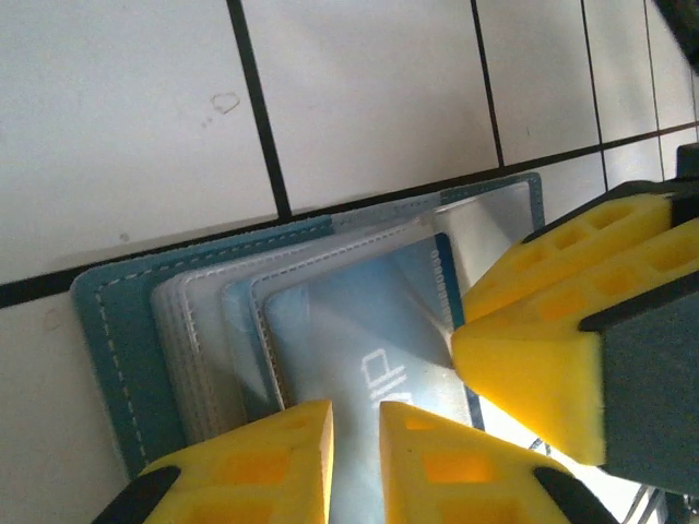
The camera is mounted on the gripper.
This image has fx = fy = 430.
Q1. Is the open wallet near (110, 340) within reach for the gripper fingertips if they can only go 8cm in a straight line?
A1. Yep.

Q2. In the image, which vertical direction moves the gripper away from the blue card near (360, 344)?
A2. Down.

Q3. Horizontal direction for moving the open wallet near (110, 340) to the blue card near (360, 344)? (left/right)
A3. Right.

